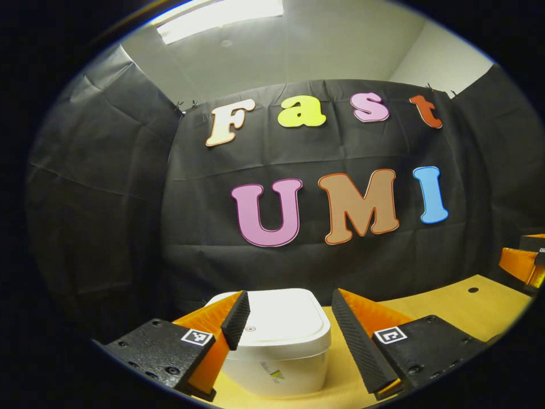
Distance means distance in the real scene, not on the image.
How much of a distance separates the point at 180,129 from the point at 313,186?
853 mm

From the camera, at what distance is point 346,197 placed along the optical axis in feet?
2.032

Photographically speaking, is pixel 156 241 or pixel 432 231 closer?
pixel 432 231

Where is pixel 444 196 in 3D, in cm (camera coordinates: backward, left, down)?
(-49.3, -71.8, -4.0)

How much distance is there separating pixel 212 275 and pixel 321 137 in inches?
33.06

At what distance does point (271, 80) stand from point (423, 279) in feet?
5.419

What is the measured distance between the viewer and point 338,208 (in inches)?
24.55

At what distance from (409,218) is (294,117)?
2.310 feet

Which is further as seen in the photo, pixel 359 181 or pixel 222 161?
pixel 222 161

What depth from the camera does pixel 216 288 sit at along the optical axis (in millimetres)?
728

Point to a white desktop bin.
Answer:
[280, 346]

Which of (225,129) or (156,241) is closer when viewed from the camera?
(156,241)

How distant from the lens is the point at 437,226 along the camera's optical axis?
50.4cm

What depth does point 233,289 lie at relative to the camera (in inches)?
28.09

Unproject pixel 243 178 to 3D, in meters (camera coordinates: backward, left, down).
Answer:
(-0.731, 0.120, -0.121)

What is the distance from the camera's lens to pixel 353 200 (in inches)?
24.19

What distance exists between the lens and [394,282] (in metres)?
0.555

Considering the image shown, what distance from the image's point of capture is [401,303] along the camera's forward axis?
456mm
